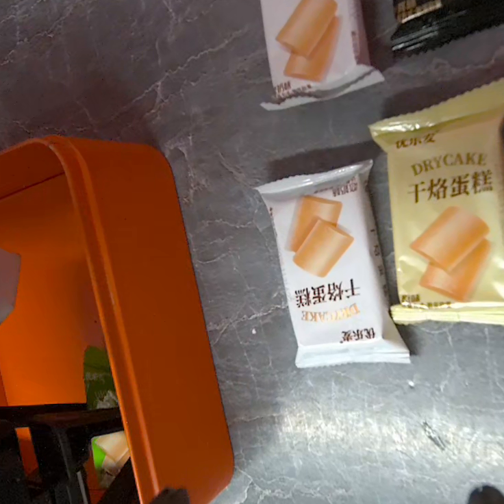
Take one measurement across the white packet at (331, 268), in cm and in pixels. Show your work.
Actual span ≈ 7.9 cm
Edge pixels: (313, 175), (351, 362)
Span in the image = sqrt((351 - 313)^2 + (362 - 175)^2) = 191 px
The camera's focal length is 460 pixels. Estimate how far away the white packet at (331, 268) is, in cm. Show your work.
Depth = focal length * actual span / span in the image = 460 * 7.9 / 191 = 19.0 cm
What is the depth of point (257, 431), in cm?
24.4
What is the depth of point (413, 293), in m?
0.185
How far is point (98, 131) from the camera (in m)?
0.267
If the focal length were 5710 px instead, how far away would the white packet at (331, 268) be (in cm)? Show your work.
Depth = focal length * actual span / span in the image = 5710 * 7.9 / 191 = 236.2 cm
